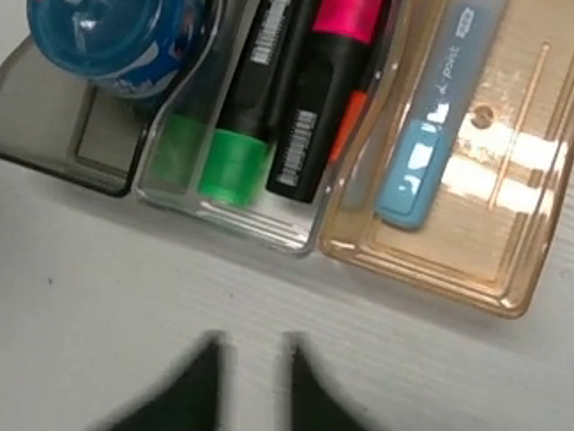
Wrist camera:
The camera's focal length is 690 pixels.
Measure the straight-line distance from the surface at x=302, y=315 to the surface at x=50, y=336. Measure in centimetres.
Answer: 13.8 cm
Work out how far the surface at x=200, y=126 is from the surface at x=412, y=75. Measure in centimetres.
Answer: 10.2 cm
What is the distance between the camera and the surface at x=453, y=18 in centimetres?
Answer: 30.9 cm
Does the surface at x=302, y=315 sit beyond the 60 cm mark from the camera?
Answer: Nope
